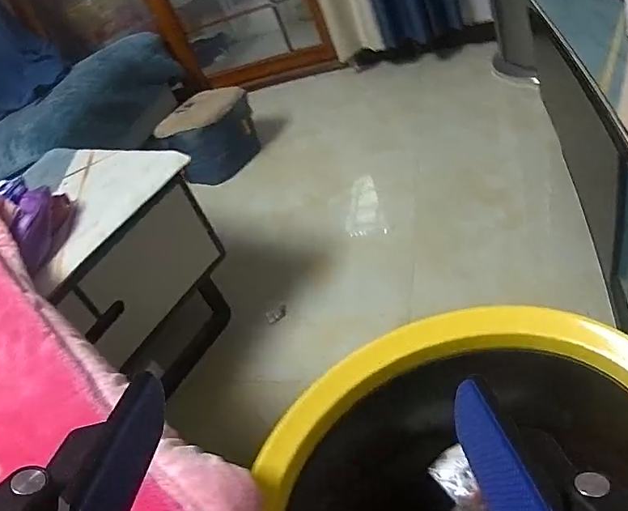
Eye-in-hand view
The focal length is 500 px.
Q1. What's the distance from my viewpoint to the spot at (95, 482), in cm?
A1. ~7.4cm

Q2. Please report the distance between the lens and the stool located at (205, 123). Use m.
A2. ~1.545m

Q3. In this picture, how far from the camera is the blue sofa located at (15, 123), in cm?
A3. ~170.5cm

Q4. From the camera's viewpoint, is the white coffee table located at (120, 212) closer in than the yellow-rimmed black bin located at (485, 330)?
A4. no

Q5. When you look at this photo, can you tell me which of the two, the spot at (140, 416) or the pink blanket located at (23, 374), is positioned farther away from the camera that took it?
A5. the pink blanket located at (23, 374)

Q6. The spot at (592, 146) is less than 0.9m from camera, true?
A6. yes

